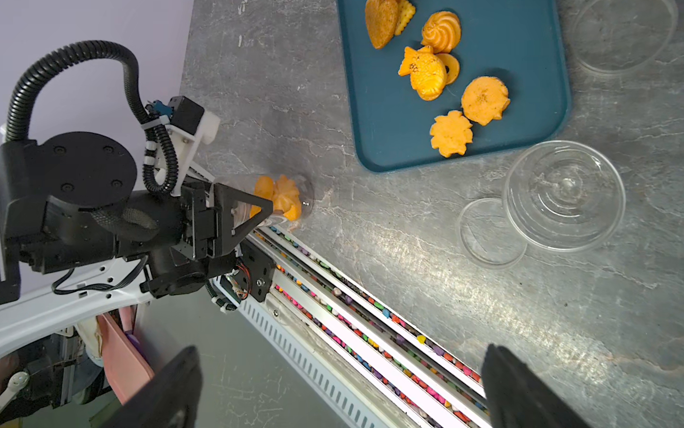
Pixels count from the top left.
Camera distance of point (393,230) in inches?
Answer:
15.3 inches
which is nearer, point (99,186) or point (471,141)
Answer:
Point (99,186)
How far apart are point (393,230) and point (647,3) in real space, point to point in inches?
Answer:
11.3 inches
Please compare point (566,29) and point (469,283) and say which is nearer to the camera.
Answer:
Point (566,29)
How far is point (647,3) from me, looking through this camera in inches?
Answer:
9.4 inches
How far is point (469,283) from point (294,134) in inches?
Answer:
11.5 inches
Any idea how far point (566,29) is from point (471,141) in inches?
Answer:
4.6 inches
